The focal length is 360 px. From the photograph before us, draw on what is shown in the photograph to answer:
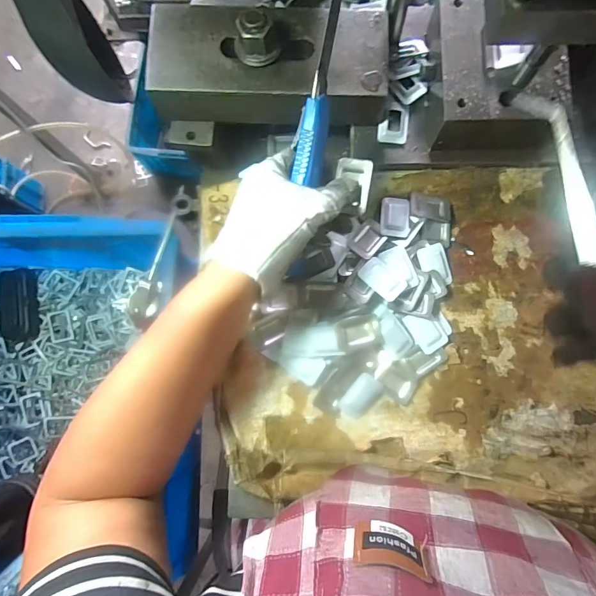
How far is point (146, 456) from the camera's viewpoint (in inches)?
10.14

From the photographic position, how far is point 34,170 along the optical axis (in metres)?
1.262

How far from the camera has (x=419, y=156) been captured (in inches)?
13.22

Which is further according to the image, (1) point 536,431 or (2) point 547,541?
(1) point 536,431

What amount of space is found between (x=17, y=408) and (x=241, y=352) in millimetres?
459

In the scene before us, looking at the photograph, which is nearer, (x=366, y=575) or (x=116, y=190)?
(x=366, y=575)

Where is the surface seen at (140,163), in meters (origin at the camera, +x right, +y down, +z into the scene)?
(-0.531, -0.453, 1.267)

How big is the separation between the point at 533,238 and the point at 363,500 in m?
0.281

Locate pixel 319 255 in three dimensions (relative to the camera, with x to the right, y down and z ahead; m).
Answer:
(0.021, -0.038, 0.330)

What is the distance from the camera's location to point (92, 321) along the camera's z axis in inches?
22.74

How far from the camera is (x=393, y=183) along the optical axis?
1.126ft

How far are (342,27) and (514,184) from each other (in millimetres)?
206

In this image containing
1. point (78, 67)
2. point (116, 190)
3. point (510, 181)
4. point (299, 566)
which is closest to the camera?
point (299, 566)

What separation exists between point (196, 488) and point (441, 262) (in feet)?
1.570

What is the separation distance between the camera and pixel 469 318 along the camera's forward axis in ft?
1.080

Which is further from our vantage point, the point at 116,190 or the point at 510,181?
the point at 116,190

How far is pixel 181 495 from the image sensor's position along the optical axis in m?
0.518

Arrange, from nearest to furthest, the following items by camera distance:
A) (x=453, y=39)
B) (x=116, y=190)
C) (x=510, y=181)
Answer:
(x=453, y=39) → (x=510, y=181) → (x=116, y=190)

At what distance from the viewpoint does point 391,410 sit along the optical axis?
324 mm

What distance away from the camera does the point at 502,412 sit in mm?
320

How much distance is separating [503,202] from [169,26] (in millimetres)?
334

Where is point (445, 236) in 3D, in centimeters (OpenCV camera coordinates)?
(14.2, -5.8, 34.4)

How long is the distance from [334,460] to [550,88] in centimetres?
35.1
